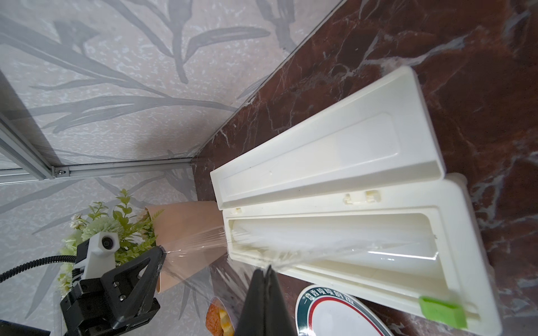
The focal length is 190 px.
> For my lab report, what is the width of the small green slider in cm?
1.3 centimetres.
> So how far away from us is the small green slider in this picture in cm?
12.6 centimetres.
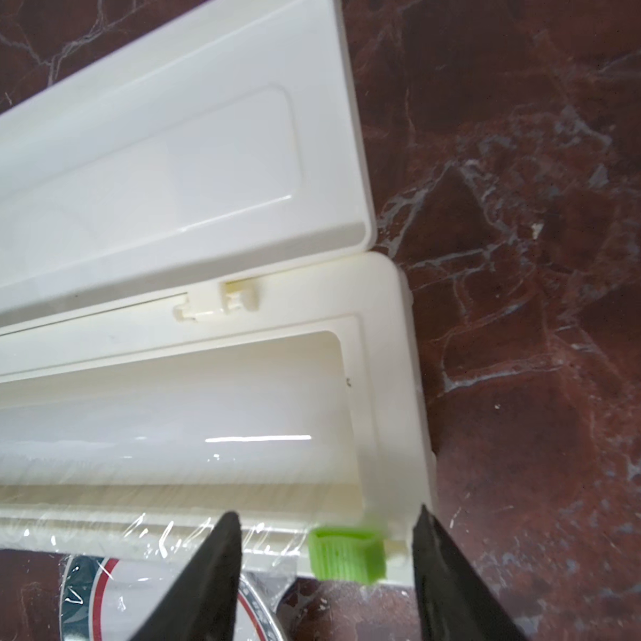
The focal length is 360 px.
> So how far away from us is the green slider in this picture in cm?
10.0 centimetres.
